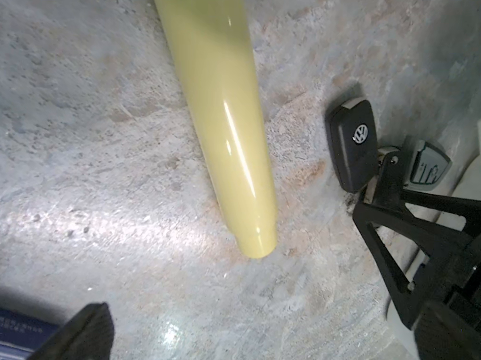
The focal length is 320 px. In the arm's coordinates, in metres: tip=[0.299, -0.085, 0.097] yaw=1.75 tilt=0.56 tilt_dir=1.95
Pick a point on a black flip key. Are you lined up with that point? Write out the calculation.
Black flip key: pixel (350, 119)
Spot straight below the gripper: (172, 186)
Offset right in the picture ≈ 0.111 m
Offset up in the picture ≈ 0.018 m
Picture right, in the arm's axes = (cos(yaw), sin(yaw)) = (cos(1.75), sin(1.75)) = (-0.178, 0.984)
Picture up, in the arm's axes = (-sin(yaw), cos(yaw)) = (-0.984, -0.178)
Move = offset right · picture right + offset up · picture up = 0.111 · (-0.178, 0.984) + 0.018 · (-0.984, -0.178) = (-0.037, 0.106) m
New position = tip + move = (0.299, -0.085) + (-0.037, 0.106) = (0.262, 0.021) m
Distance to move = √((-0.037)² + 0.106²) = 0.112 m
Lined up (within 0.02 m)? 0.112 ≥ 0.02, so no
